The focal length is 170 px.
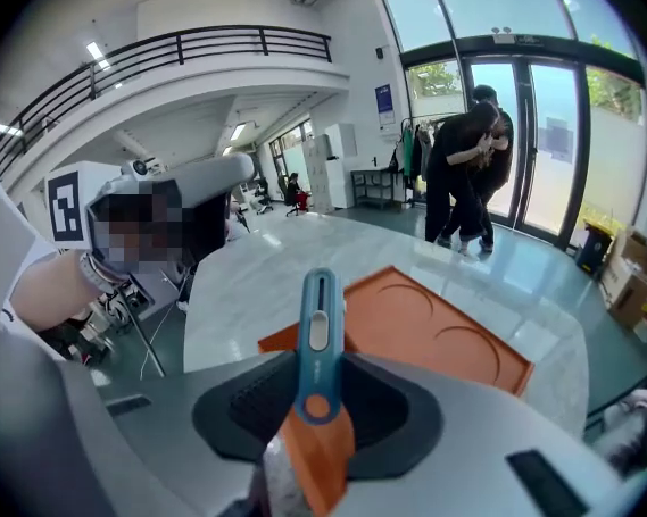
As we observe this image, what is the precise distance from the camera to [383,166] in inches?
112.40

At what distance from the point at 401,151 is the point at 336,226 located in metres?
2.553

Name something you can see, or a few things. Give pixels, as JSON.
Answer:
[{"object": "slim teal plastic utility knife", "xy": [317, 320]}]

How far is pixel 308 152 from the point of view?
3.757m

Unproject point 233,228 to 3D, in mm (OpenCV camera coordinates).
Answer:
(-890, -303, 1591)

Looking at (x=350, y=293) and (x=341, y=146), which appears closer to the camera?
(x=350, y=293)

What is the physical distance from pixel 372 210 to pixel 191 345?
3353 mm

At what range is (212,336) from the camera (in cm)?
30.0

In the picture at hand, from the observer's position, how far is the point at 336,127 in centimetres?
290.2

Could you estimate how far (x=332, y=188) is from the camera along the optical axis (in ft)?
11.955

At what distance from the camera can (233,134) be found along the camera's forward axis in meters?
3.445

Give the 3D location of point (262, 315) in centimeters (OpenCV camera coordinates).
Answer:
(-12.9, 11.8, 33.4)

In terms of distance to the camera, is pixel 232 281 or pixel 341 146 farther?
pixel 341 146

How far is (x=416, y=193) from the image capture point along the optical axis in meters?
2.887

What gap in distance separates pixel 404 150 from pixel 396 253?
264.5 cm

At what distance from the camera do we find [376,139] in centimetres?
268.0

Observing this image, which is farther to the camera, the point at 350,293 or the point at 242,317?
the point at 242,317

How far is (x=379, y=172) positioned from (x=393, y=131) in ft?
2.402
